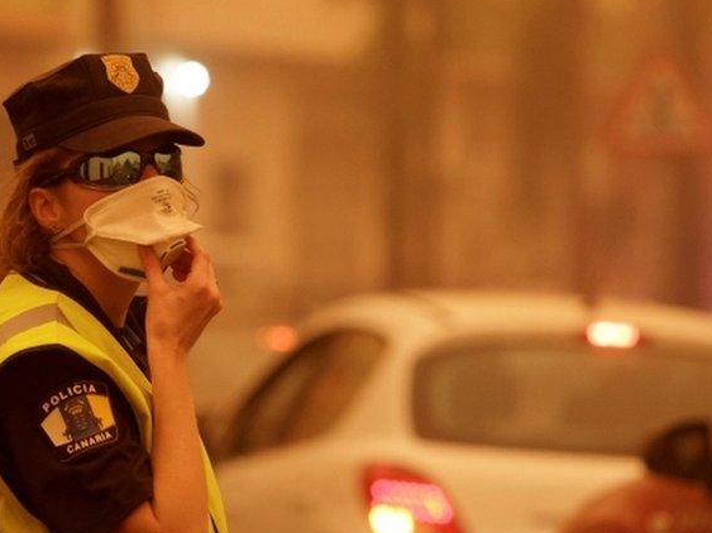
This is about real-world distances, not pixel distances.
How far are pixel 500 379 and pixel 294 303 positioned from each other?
39894 mm

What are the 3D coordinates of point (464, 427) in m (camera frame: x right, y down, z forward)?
(0.34, 0.51, 8.75)

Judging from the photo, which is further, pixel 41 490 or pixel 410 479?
pixel 410 479

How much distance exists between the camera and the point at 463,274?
56897 mm

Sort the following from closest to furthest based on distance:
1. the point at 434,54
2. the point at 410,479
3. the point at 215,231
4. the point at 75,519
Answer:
the point at 75,519 → the point at 410,479 → the point at 434,54 → the point at 215,231

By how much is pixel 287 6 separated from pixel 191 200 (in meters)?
48.2

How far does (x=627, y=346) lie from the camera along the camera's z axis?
896cm

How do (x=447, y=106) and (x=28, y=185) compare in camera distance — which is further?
(x=447, y=106)

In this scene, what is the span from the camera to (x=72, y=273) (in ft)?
12.0

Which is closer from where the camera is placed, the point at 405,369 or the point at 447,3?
the point at 405,369

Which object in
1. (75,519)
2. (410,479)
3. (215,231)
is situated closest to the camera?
(75,519)

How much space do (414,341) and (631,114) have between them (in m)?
9.69

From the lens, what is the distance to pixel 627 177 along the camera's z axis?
60.9 meters

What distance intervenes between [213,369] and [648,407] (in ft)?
55.0

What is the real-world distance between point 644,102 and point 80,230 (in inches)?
590

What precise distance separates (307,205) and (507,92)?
4827 millimetres

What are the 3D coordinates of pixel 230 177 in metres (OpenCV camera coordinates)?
(-2.44, -1.74, 53.73)

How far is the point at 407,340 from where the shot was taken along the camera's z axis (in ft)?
29.4

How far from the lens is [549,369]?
8.88 m

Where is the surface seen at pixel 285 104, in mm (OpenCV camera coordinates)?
(-1365, -3133, 53242)

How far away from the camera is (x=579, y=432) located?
8835 millimetres

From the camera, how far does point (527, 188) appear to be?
53.0 meters

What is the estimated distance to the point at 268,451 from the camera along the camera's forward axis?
9755 millimetres
